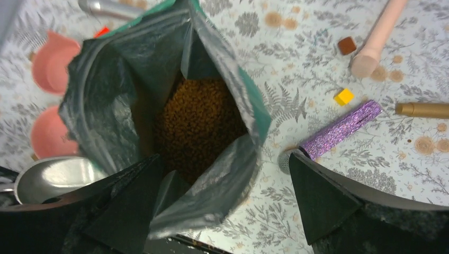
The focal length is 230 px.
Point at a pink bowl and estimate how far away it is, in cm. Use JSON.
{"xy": [61, 48], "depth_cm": 51.0}
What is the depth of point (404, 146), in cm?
48.6
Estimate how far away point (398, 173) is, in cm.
48.0
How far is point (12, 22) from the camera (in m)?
0.562
